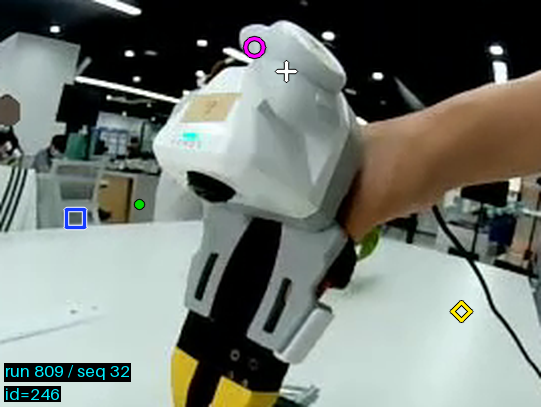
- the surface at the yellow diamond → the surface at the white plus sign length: 87.0 centimeters.
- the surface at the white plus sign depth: 15.6 centimeters.
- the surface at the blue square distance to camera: 300.7 centimeters.
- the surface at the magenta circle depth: 16.8 centimeters.
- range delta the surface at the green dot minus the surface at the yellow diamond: 389.7 centimeters.
